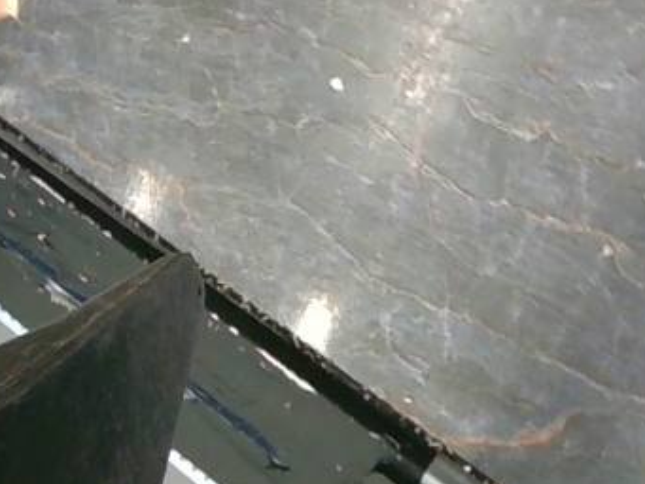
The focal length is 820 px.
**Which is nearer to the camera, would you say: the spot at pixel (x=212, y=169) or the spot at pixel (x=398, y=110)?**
the spot at pixel (x=398, y=110)

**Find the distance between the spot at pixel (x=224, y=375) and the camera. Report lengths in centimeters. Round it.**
roughly 53 cm

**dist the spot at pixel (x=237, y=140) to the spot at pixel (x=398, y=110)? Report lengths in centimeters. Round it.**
roughly 10 cm

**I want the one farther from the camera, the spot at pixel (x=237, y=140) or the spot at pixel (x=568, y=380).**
the spot at pixel (x=237, y=140)

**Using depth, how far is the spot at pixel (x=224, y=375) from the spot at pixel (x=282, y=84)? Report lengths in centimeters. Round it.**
roughly 19 cm

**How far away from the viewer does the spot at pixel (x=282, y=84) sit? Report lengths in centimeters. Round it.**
roughly 43 cm

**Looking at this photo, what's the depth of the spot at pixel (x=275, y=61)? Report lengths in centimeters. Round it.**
roughly 43 cm

